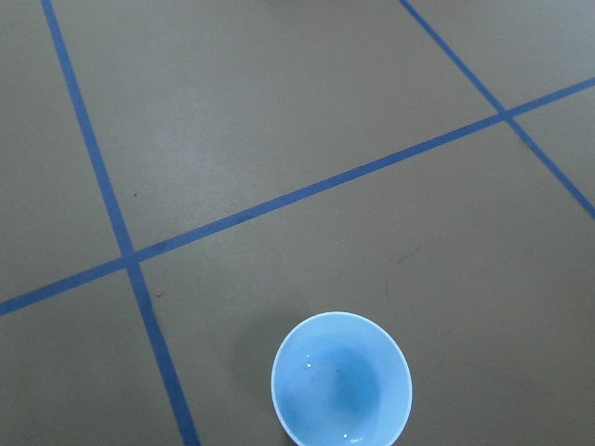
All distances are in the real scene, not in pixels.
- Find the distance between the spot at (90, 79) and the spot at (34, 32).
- I'd say 9.7 centimeters.
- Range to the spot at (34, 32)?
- 45.7 centimeters, roughly.
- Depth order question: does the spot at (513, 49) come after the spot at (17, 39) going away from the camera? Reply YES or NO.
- YES
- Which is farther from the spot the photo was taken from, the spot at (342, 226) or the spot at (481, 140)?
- That's the spot at (481, 140).
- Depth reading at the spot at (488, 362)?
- Close to 33.1 centimeters.
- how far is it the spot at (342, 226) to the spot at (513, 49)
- The distance is about 33.7 centimeters.
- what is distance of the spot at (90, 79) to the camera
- That's 43.2 centimeters.
